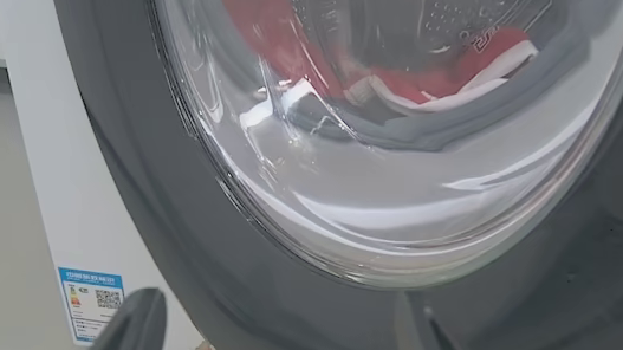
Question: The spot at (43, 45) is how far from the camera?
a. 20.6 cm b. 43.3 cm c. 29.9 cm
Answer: b

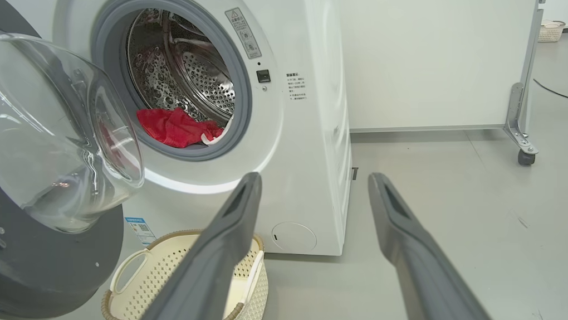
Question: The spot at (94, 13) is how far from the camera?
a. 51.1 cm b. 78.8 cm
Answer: a

